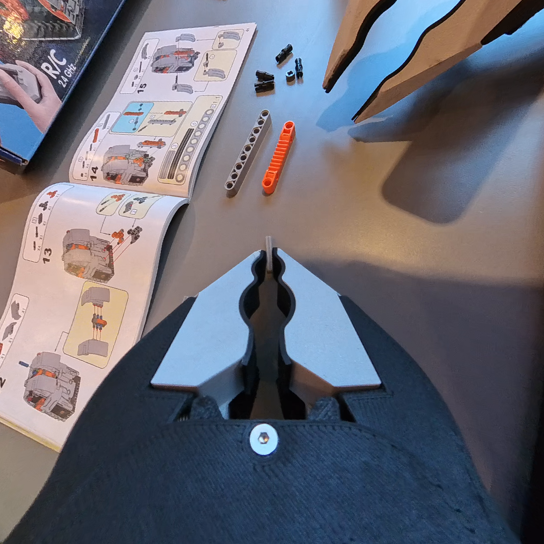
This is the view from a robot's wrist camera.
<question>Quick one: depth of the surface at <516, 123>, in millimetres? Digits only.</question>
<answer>146</answer>
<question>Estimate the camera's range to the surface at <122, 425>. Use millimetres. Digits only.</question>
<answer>56</answer>
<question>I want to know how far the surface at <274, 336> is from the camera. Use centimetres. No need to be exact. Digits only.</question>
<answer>14</answer>
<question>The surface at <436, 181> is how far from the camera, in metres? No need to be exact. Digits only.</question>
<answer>0.15</answer>
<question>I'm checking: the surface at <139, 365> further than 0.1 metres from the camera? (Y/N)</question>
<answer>N</answer>
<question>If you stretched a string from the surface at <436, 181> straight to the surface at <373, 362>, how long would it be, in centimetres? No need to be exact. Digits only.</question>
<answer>13</answer>
